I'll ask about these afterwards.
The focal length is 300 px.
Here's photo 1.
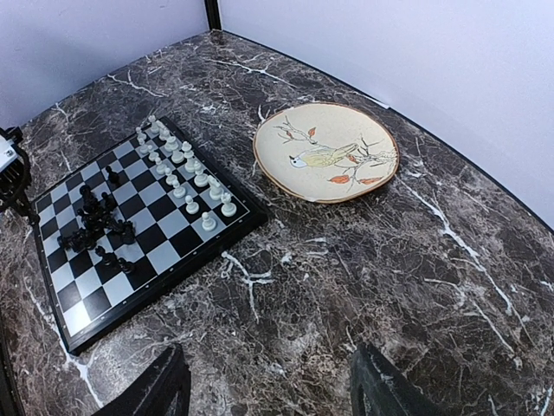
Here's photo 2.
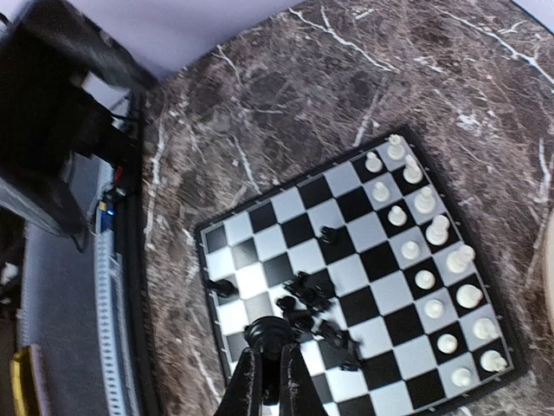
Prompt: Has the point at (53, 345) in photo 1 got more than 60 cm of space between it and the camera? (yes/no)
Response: no

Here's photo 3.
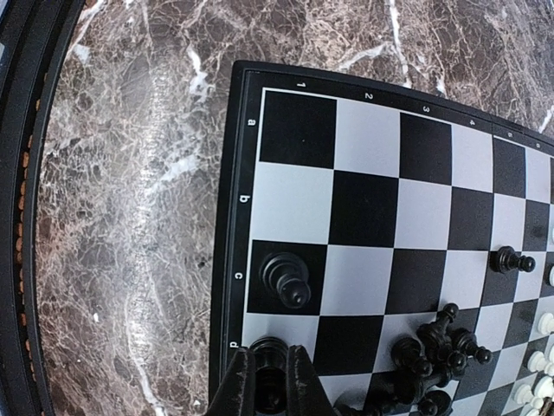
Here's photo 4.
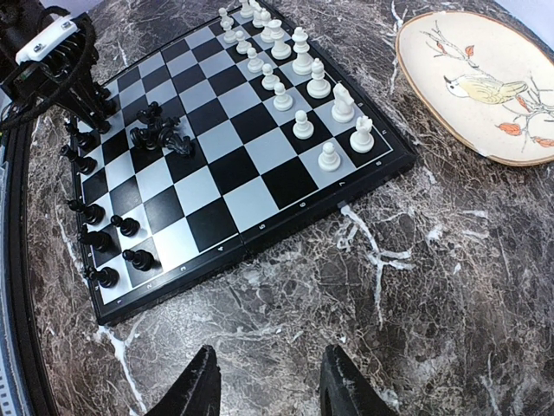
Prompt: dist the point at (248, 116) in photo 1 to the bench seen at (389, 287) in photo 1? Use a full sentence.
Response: The Euclidean distance from the point at (248, 116) in photo 1 to the bench seen at (389, 287) in photo 1 measures 34.8 cm.

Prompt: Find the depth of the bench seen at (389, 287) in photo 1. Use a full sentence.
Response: In camera coordinates, the bench seen at (389, 287) in photo 1 has a depth of 29.5 cm.

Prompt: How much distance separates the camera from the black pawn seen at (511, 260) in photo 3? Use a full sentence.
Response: The black pawn seen at (511, 260) in photo 3 has a depth from the camera of 12.1 cm.

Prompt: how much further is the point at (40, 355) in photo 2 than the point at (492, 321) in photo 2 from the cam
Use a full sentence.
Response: Compared with the point at (492, 321) in photo 2, the point at (40, 355) in photo 2 is farther from the lens by 25.2 cm.

